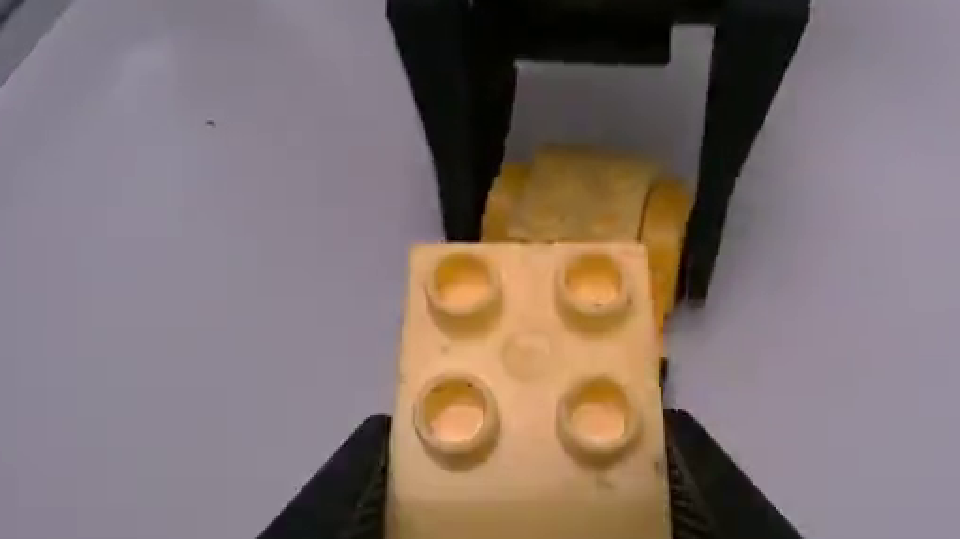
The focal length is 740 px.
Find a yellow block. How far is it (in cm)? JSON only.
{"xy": [525, 494], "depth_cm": 8.2}
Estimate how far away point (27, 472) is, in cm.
19.7
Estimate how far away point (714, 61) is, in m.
0.175
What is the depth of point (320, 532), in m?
0.064
